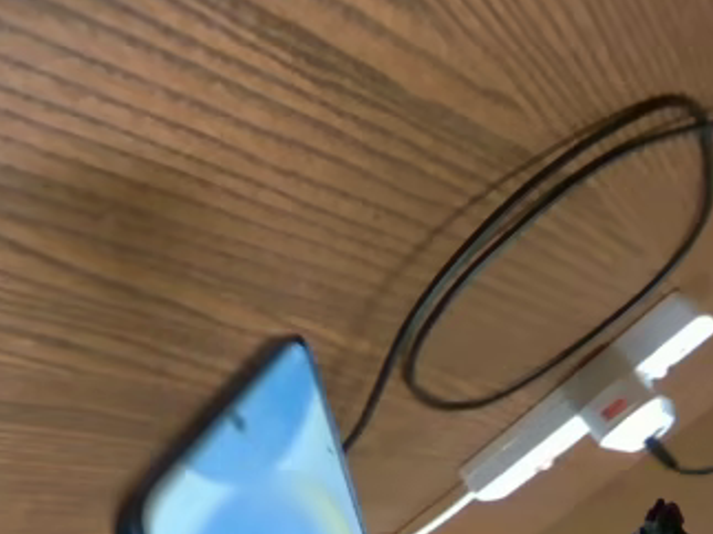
Can you tell how far point (56, 411) is from the camera? Tell me briefly.
=> About 0.261 metres from the camera.
Can you tell how far point (7, 378) is from the camera? Tell me briefly.
=> About 0.236 metres from the camera.
Can you tell how far point (594, 332) is from the camera? Tell me briefly.
=> About 0.473 metres from the camera.
Can you tell how far point (151, 95) is from the camera? Tell me briefly.
=> About 0.189 metres from the camera.
Can you tell how far point (537, 166) is from the camera? Tell me briefly.
=> About 0.307 metres from the camera.
Can you tell how far point (413, 87) is from the camera? Tell me briefly.
=> About 0.236 metres from the camera.
From where this photo was taken, how far away is point (636, 292)? Tell me briefly.
=> It's 0.462 metres away.
